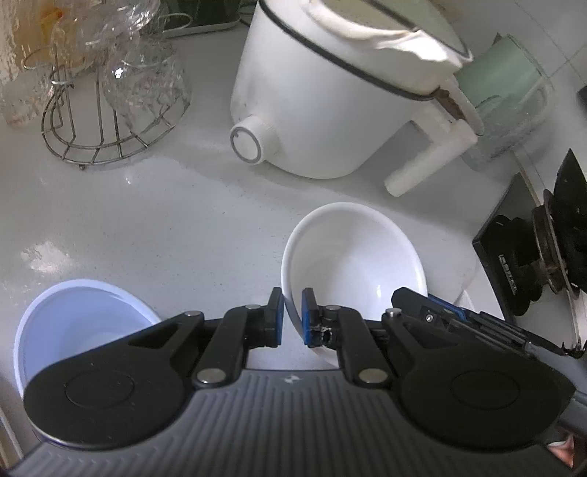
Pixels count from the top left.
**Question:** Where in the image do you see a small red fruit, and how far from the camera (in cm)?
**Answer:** small red fruit not found

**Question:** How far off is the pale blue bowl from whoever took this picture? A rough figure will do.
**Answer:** 15 centimetres

